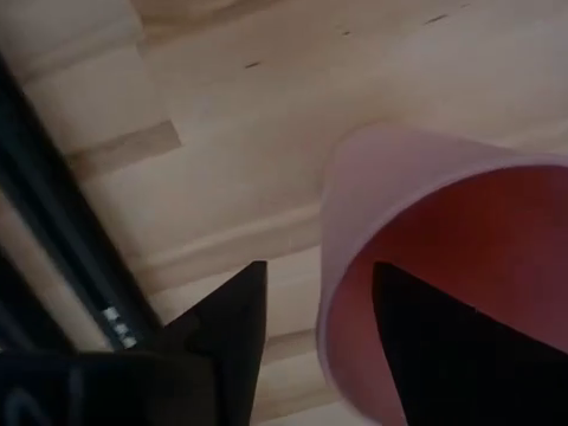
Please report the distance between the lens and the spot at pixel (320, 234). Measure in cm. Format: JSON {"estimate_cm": 19.9}
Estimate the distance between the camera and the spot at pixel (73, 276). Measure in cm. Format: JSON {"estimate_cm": 18.9}
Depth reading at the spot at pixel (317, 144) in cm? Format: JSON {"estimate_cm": 18.1}
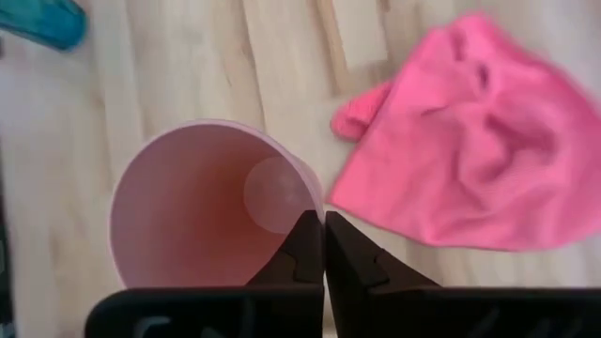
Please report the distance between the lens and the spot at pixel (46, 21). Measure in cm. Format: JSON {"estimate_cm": 32.5}
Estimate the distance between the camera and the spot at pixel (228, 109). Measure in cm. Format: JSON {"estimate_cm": 32.6}
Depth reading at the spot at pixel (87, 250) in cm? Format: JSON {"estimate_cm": 34.3}
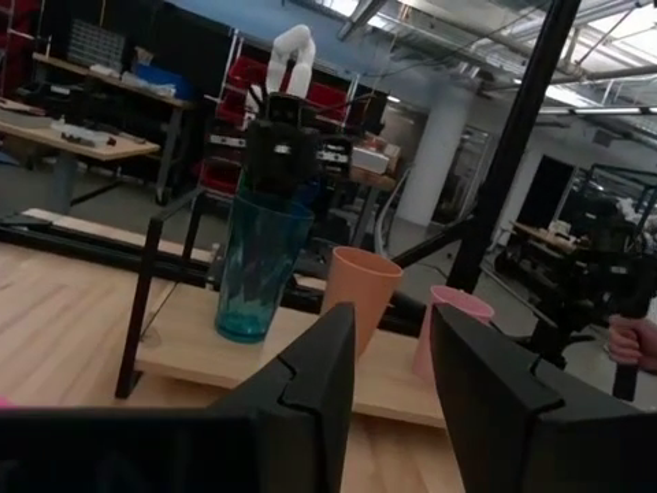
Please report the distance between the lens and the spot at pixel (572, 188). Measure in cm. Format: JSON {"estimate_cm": 471.1}
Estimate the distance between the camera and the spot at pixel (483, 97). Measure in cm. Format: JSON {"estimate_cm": 506.6}
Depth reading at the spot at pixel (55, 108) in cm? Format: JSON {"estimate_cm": 217.6}
